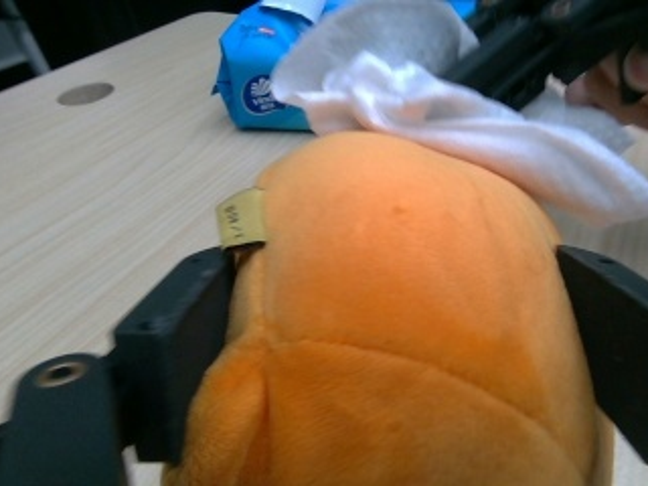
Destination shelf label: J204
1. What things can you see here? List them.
Orange plush toy, white wipe, blue pack, black grippers, table
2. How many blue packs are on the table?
There is one blue pack on the table.
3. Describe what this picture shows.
A black gripper is around an orange plush object on a light wood table, while another black gripper holds a white cloth or wipe against it and a blue pack sits behind.
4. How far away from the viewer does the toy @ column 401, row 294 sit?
2.8 in.
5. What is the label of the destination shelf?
J204
